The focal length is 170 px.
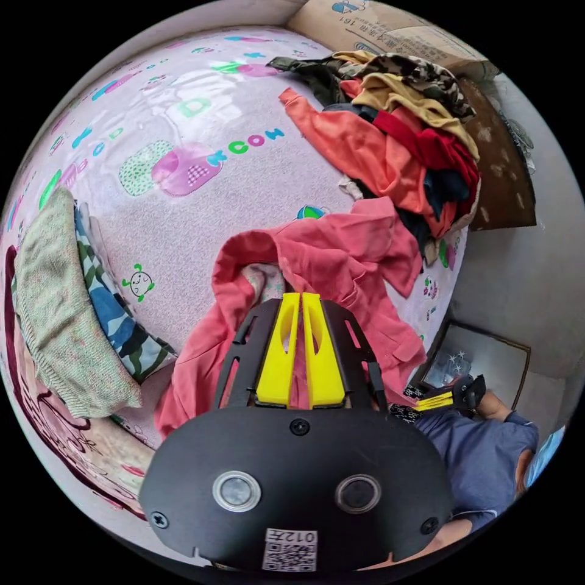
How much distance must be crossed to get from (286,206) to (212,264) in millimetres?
179

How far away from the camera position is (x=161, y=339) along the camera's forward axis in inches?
9.21

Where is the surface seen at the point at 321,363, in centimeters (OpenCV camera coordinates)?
(1.3, 3.1, 7.6)

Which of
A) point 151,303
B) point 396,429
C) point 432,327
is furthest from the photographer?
point 432,327

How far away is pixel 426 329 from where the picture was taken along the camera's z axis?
21.34 inches

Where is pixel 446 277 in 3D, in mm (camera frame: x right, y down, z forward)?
(708, -92, 600)

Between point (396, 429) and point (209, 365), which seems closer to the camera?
point (396, 429)

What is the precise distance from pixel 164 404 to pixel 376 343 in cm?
50.0

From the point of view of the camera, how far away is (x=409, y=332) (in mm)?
416

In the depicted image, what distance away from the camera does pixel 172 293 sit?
0.804 ft

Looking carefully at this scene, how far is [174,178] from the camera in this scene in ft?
0.735

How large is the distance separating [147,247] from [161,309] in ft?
0.363

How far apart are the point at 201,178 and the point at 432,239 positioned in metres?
0.725

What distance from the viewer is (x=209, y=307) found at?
0.269 meters

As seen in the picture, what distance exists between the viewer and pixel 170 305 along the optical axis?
244mm

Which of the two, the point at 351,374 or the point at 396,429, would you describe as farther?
the point at 351,374

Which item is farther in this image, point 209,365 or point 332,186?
point 332,186

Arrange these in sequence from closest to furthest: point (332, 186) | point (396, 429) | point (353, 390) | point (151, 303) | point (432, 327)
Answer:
1. point (396, 429)
2. point (353, 390)
3. point (151, 303)
4. point (332, 186)
5. point (432, 327)

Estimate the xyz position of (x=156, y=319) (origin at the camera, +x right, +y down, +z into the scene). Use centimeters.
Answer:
(-23.6, 3.7, 23.5)

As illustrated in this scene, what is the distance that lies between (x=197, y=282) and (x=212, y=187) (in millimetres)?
175

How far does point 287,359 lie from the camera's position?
0.077 m

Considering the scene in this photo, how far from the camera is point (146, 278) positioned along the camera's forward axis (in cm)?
22.6

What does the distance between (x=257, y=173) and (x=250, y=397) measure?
14.41 inches
